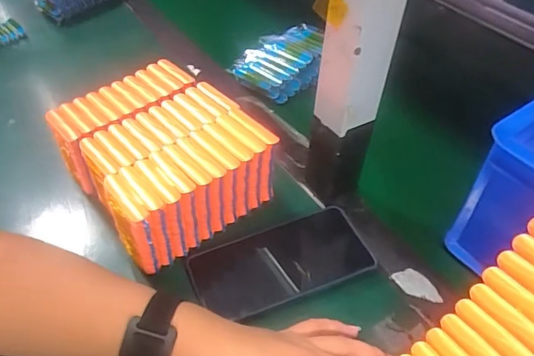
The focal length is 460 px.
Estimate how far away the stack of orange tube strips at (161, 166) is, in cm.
48.8
